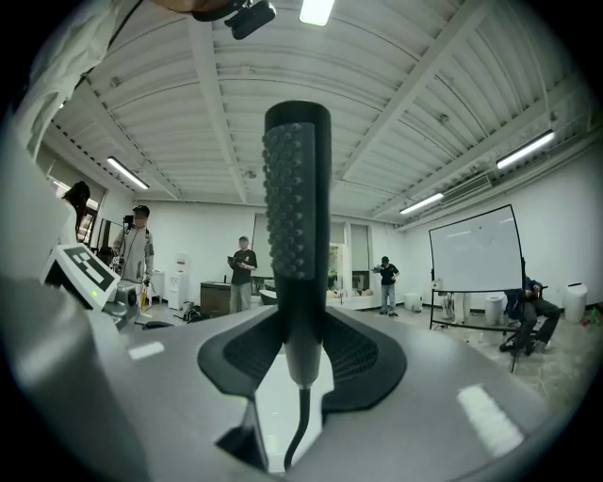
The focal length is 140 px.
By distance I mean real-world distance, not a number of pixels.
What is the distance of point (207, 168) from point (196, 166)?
21.7 cm

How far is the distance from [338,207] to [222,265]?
316.4 centimetres

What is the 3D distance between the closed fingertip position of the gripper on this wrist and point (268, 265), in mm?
3345

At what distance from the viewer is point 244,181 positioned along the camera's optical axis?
8.619ft

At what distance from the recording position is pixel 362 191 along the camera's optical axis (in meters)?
2.877

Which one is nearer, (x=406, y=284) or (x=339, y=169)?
(x=339, y=169)

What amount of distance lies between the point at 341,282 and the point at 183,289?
3.877 metres

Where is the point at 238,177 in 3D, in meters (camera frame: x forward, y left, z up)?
(2.328, 1.185, 1.112)

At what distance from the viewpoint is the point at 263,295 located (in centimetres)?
250.3

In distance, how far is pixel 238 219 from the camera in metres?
3.262

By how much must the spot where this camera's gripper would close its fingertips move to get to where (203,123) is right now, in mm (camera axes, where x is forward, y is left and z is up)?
(1157, 1259, 1492)

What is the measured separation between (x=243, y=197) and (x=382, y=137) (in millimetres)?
2829

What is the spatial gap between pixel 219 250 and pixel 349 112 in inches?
136.31

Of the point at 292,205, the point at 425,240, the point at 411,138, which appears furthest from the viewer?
the point at 425,240

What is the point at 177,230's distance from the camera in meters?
2.847

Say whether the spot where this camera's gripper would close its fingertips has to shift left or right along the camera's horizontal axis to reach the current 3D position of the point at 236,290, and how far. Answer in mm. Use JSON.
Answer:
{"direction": "left", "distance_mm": 1178}

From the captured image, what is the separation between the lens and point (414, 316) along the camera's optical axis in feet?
8.312

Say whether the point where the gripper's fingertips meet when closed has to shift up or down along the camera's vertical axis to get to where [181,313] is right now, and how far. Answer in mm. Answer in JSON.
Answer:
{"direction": "down", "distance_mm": 1478}

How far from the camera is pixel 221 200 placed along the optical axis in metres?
3.092

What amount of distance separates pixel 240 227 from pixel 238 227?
0.149ft

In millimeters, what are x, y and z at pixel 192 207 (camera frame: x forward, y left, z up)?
(3048, 2844, 800)

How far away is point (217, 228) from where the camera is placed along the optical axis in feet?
10.162

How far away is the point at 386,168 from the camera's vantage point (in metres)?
2.111

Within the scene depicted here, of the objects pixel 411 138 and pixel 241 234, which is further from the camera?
pixel 241 234

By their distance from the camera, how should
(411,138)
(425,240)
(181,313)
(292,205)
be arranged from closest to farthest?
(292,205), (411,138), (181,313), (425,240)

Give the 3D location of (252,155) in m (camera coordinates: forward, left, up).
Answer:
(1.942, 0.792, 1.279)

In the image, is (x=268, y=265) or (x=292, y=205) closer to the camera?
(x=292, y=205)
